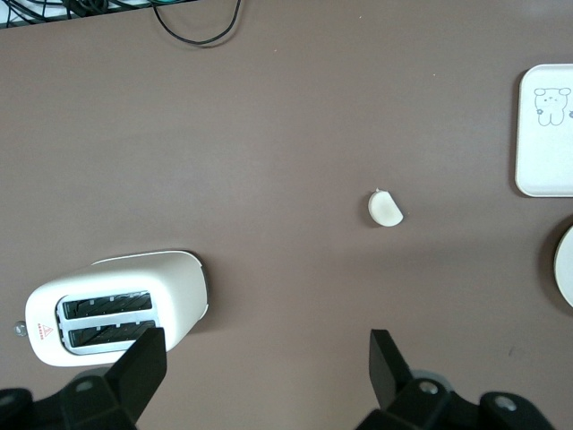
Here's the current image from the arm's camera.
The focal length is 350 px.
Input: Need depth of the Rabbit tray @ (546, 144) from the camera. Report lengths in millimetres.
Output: 592
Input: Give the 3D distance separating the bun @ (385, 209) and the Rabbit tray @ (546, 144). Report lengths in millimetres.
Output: 304
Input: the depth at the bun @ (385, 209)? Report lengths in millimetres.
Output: 580
